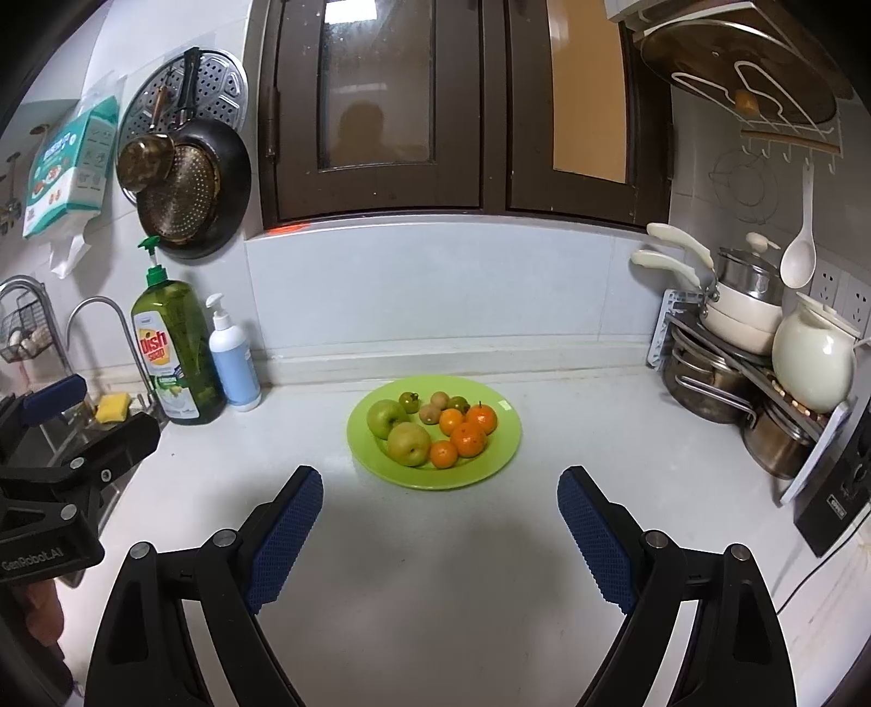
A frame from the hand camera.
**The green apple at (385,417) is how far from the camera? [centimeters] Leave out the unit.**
40.9

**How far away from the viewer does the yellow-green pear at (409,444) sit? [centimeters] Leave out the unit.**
36.2

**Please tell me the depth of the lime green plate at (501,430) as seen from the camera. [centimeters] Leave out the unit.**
42.3

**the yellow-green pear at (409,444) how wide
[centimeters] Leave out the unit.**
5.0

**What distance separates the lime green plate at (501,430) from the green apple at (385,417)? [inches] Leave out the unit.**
5.8

